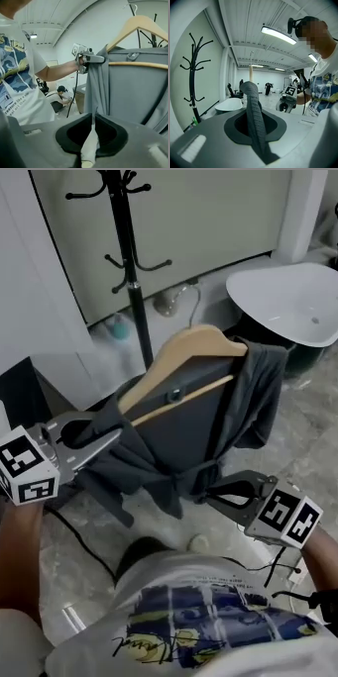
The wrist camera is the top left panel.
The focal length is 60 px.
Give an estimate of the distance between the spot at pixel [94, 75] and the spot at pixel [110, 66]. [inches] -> 3.2 in
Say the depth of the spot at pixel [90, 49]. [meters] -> 0.264 m
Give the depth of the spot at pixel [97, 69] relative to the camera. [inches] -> 9.5 in
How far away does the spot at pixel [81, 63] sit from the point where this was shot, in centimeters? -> 27.6 cm
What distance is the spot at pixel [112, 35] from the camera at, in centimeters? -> 75.5 cm
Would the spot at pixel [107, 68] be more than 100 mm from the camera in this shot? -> yes
